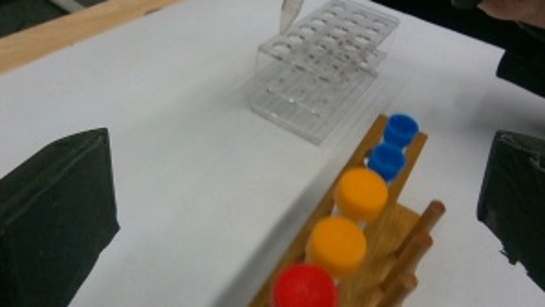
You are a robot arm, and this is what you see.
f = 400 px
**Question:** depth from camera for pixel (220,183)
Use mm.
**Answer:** 324 mm

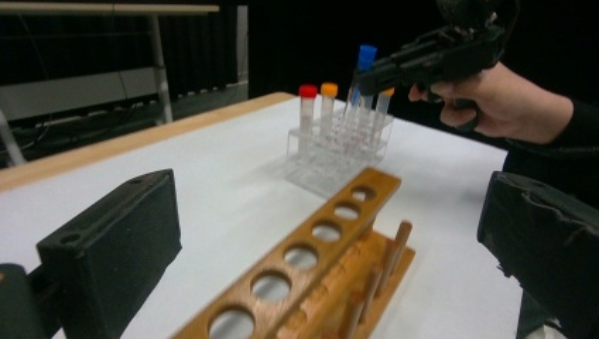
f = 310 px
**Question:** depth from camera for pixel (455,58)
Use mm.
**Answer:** 276 mm

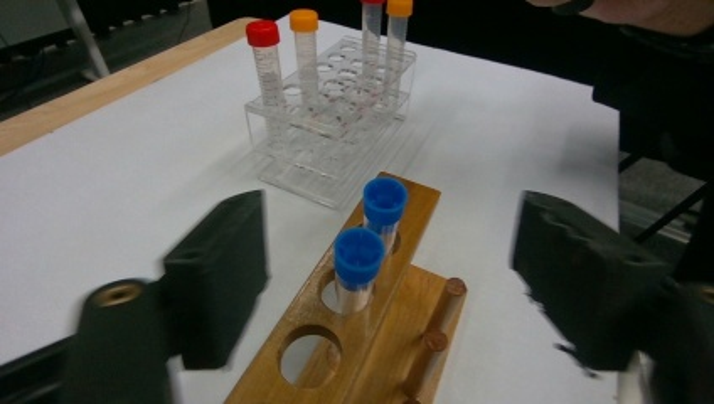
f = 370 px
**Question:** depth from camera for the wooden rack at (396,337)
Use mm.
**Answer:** 207 mm

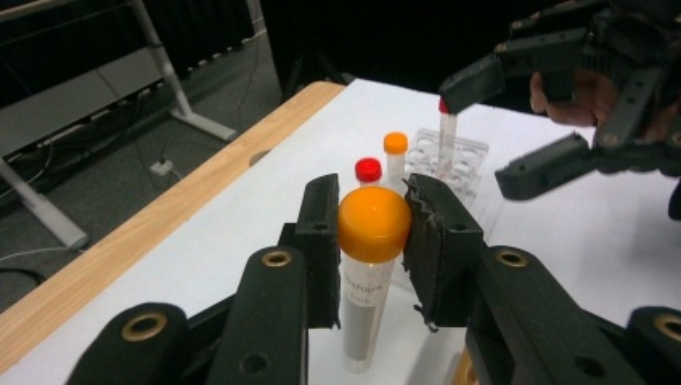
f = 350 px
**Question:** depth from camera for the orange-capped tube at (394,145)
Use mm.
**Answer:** 305 mm

